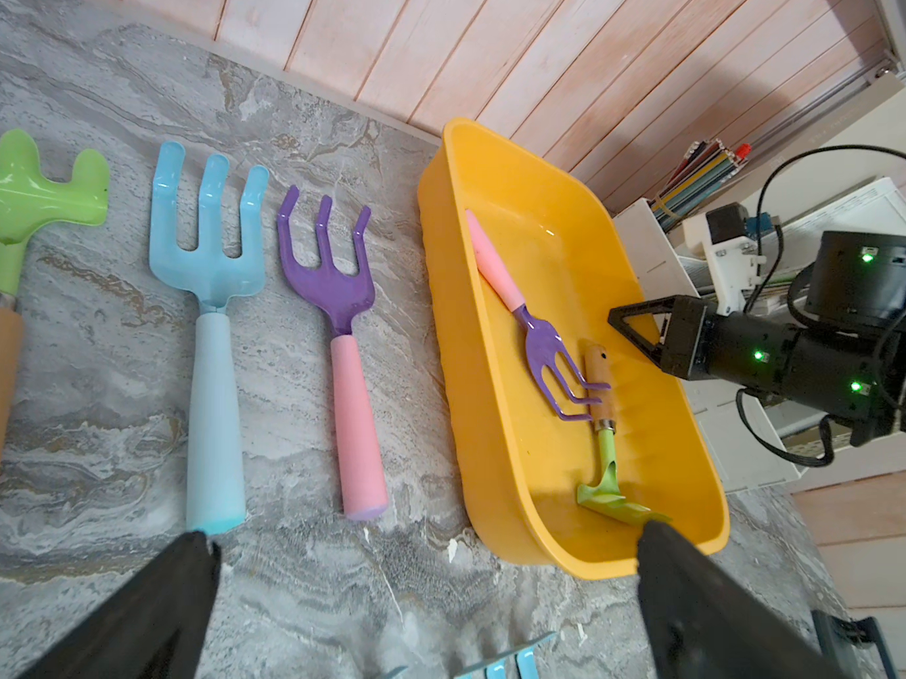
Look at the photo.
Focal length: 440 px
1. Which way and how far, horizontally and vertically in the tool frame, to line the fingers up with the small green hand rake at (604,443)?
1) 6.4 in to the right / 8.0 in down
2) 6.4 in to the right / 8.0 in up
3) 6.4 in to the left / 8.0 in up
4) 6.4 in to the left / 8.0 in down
1
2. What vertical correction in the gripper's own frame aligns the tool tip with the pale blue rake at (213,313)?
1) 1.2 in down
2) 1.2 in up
1
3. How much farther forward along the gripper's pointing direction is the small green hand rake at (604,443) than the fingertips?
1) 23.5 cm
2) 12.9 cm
1
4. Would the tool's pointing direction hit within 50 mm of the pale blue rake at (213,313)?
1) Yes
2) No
2
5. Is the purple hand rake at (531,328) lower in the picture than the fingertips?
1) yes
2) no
2
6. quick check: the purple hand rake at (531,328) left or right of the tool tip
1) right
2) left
1
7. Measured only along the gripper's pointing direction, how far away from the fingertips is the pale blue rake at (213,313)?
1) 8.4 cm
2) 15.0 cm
2
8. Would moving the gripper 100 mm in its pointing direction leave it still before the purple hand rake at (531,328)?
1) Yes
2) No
1
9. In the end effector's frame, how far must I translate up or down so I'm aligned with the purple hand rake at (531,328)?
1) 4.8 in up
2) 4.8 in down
2
